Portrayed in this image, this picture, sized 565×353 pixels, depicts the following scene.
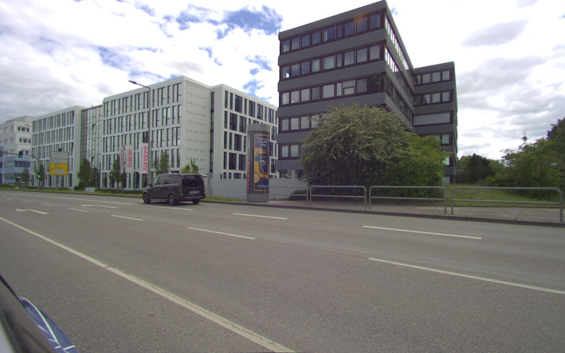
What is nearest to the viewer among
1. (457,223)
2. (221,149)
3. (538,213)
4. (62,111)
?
(457,223)

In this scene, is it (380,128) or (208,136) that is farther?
(208,136)

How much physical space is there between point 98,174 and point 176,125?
28.2m

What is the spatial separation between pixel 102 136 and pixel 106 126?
7.80 feet

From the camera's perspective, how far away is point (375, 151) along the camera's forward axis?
1555cm

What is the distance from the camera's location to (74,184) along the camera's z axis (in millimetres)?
66555

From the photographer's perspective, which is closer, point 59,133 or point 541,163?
point 541,163

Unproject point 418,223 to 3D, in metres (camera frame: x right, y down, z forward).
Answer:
(4.38, 1.46, 9.17)

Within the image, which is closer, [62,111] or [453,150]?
[453,150]

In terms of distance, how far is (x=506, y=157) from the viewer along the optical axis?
18077 mm

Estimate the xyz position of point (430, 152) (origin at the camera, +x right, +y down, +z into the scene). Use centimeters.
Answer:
(804, -117, 1548)

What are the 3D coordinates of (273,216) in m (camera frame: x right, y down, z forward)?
(-0.18, 1.57, 11.57)

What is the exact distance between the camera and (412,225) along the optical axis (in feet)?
29.4

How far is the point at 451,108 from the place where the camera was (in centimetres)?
4625

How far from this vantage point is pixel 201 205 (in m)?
17.7

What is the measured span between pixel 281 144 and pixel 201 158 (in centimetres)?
1884

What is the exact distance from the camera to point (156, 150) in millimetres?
50609

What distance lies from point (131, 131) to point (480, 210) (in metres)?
56.6

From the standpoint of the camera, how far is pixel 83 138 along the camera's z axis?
68.2 metres

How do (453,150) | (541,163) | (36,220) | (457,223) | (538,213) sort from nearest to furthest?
(457,223) → (538,213) → (36,220) → (453,150) → (541,163)

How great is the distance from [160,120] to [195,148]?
7969mm

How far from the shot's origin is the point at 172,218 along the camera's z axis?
1180cm

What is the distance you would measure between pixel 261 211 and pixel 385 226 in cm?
625
